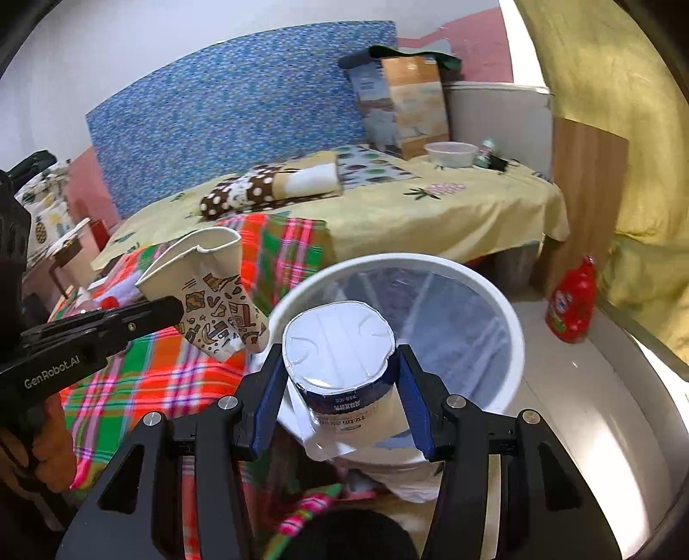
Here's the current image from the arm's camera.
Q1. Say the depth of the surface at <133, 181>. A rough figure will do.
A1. Somewhere near 117cm.

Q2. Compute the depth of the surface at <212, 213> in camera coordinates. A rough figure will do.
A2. Approximately 80cm.

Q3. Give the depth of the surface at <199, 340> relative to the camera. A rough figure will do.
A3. Around 15cm.

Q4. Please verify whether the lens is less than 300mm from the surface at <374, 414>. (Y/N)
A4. Y

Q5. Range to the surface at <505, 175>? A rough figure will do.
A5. The surface at <505, 175> sits about 73cm away.

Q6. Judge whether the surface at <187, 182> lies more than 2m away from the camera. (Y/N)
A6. N

